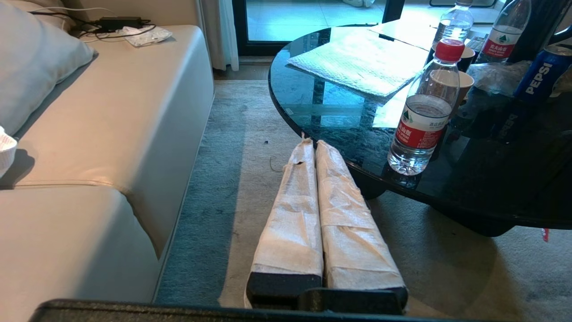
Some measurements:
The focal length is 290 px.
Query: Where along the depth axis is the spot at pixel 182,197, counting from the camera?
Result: approx. 30.2 inches
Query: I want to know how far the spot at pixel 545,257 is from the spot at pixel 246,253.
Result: approx. 35.6 inches
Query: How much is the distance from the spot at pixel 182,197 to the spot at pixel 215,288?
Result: approx. 10.5 inches
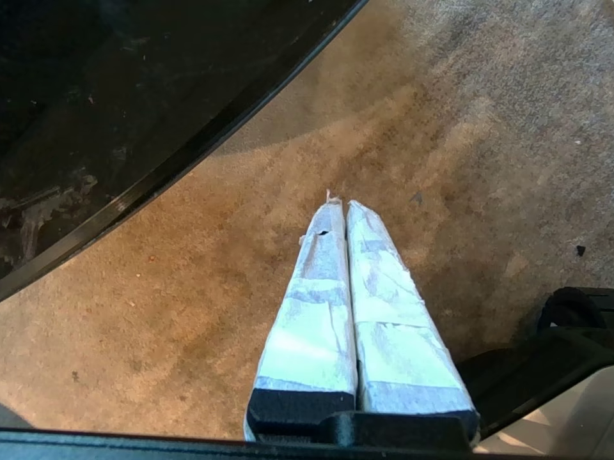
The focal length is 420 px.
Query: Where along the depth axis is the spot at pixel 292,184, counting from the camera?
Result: approx. 21.9 inches
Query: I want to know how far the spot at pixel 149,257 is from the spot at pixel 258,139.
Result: approx. 8.8 inches
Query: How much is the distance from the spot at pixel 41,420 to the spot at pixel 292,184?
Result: approx. 20.6 inches
